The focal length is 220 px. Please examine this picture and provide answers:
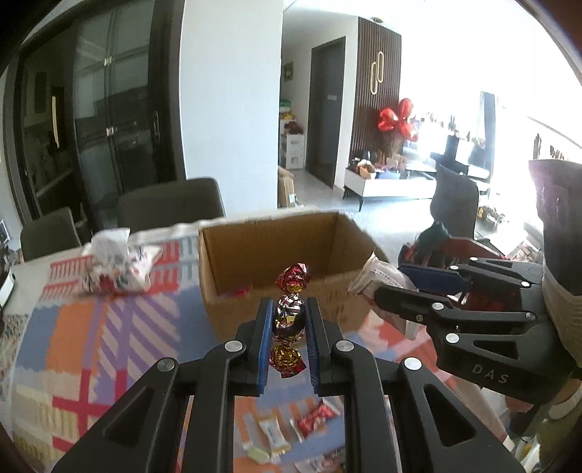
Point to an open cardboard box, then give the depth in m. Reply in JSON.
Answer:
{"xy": [276, 254], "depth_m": 0.384}

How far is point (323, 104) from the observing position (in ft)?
9.074

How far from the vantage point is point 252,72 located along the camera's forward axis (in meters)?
1.001

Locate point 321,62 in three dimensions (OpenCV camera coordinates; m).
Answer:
(0.483, -2.693, 2.416)

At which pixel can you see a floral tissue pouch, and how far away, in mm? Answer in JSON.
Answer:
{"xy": [116, 265], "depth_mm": 370}

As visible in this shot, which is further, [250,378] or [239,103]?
[239,103]

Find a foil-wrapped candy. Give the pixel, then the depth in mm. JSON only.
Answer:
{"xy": [288, 316], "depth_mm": 113}

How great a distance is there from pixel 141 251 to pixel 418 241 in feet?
2.469

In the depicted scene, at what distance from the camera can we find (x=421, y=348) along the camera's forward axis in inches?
12.30

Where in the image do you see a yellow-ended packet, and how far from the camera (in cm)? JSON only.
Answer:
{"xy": [271, 434], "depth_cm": 20.5}

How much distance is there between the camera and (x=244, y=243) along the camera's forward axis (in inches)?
13.83

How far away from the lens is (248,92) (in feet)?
3.516

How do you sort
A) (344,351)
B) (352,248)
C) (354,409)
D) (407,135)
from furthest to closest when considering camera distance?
1. (407,135)
2. (352,248)
3. (344,351)
4. (354,409)

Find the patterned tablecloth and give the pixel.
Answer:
(73, 327)

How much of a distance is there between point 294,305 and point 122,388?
1.120ft

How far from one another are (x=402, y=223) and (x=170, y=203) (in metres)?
2.304

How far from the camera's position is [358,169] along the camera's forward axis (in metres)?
2.226

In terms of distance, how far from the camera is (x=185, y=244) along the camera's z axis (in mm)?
527

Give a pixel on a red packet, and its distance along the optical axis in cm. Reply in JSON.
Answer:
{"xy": [314, 424], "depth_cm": 21.3}

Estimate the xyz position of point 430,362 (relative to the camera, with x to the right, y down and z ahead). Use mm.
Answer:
(241, 195, 286)

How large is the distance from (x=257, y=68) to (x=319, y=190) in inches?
78.42

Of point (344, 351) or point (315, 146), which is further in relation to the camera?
point (315, 146)

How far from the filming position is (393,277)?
5.84 inches
